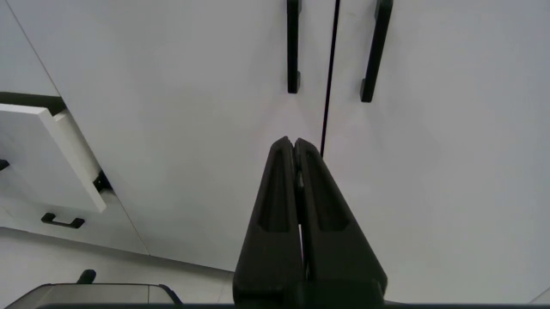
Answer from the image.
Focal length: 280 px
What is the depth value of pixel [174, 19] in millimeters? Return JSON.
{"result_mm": 310}
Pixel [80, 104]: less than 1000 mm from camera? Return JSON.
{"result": true}
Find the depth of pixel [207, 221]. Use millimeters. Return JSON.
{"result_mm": 547}
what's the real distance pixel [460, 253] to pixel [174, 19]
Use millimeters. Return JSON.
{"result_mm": 550}
